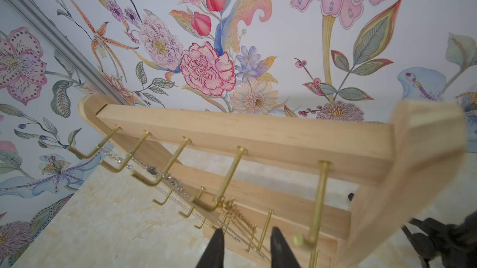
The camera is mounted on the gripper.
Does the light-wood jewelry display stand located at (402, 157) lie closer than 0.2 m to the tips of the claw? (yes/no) yes
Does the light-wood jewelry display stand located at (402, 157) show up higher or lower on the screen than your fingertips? higher
